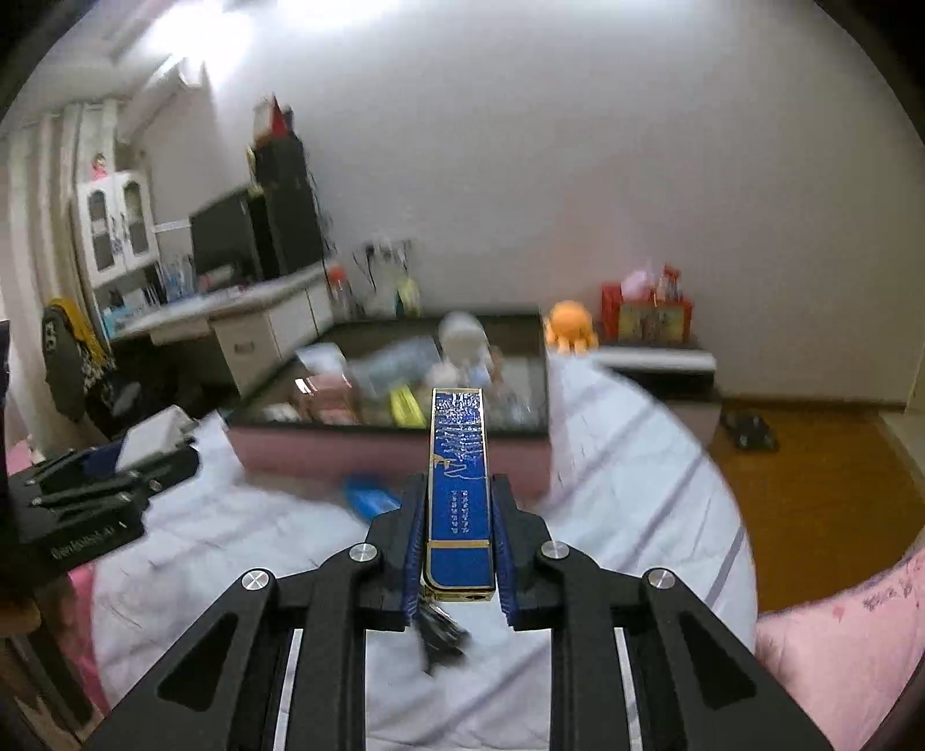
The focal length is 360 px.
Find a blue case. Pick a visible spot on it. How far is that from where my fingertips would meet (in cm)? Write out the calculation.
Where the fingertips would meet: at (458, 494), depth ≈ 12.9 cm
Blue case: at (457, 564), depth ≈ 8.9 cm
Forward = object depth - fingertip depth = 8.9 - 12.9 = -4.0 cm
Right of the fingertips ≈ 0.0 cm
Down from the fingertips ≈ 0.9 cm
Total distance = √(forward² + right² + down²) = √((-4.0)² + 0.0² + 0.9²) = 4.1 cm
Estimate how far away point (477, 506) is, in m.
0.104
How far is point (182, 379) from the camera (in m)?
1.942
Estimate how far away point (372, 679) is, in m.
0.134
